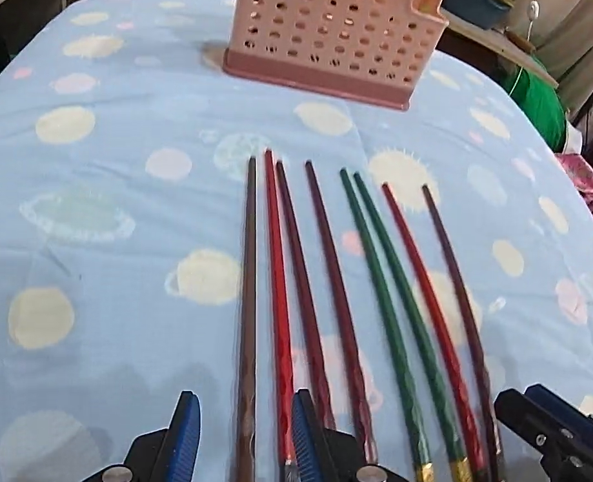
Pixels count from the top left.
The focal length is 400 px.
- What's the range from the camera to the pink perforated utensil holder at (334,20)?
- ~30.0 cm
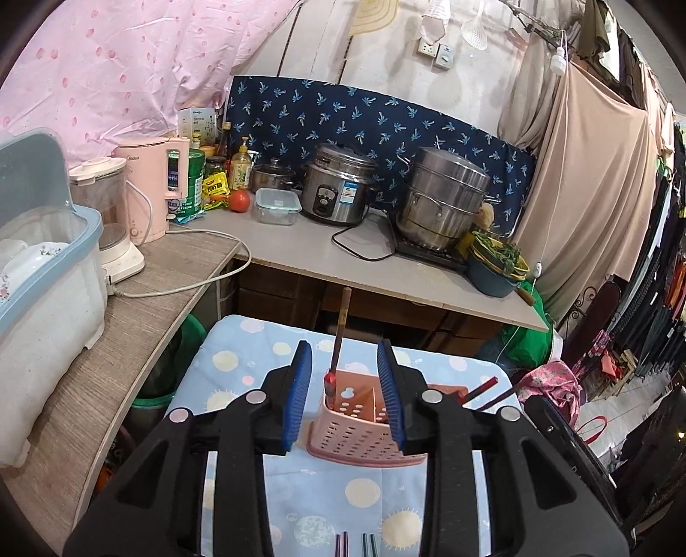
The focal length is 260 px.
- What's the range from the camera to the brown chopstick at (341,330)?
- ~27.4 cm
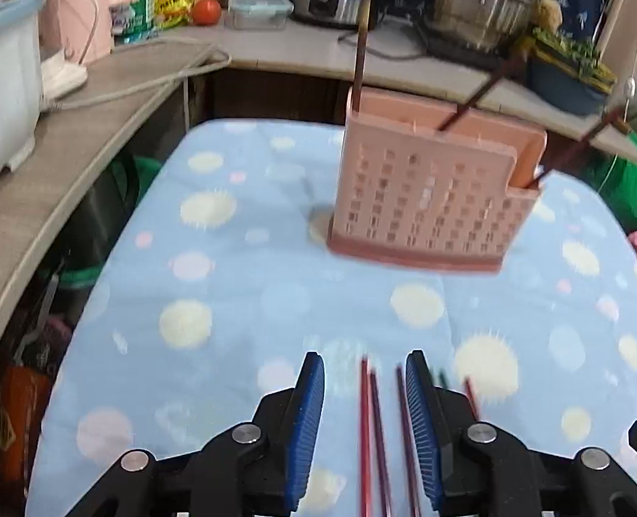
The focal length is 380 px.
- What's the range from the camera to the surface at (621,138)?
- ~72.9 cm
